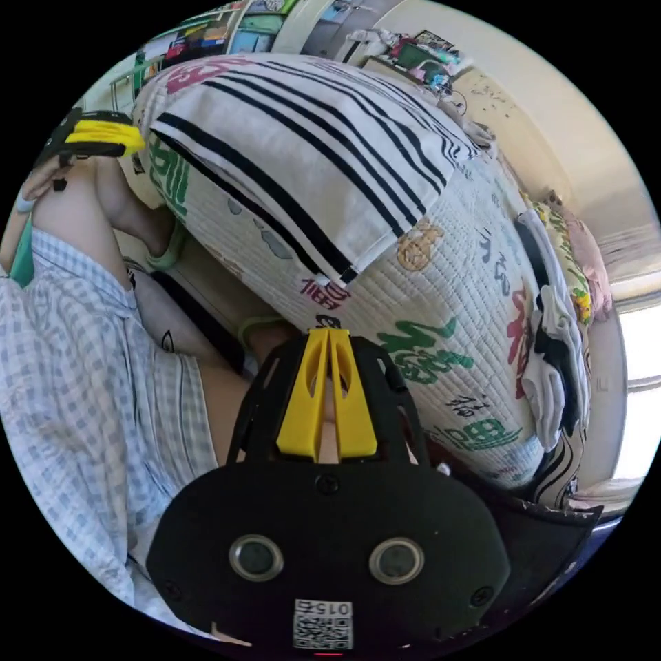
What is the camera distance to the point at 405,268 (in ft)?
0.73

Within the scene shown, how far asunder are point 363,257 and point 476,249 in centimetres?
19.6

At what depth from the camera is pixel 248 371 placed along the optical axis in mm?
612

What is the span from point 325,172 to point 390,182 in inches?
2.89

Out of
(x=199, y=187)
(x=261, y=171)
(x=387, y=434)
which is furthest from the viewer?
(x=199, y=187)

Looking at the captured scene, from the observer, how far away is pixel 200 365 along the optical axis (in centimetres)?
33.3

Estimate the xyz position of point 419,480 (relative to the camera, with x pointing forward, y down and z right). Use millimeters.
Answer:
(43, 42, 26)

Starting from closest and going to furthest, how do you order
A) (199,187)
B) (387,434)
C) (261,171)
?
(387,434) → (261,171) → (199,187)

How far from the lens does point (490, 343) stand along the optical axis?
248mm

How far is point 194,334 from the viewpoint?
0.51 metres

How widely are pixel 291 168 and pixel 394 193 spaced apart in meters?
0.11

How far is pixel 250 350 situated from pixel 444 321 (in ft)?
1.77

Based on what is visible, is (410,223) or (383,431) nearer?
(383,431)

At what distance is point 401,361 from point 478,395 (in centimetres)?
16.8

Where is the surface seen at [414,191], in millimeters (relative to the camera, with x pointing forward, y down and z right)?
(176, -169, 99)

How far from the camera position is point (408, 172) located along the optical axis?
0.17 metres

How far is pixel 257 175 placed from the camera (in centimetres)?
16.2

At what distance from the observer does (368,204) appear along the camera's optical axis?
0.17m

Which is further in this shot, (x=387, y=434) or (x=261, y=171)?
(x=261, y=171)

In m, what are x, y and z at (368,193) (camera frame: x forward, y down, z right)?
(0.170, -0.151, 0.040)

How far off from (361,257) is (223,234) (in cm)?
25.5

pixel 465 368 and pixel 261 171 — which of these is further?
pixel 465 368

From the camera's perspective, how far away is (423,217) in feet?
0.64
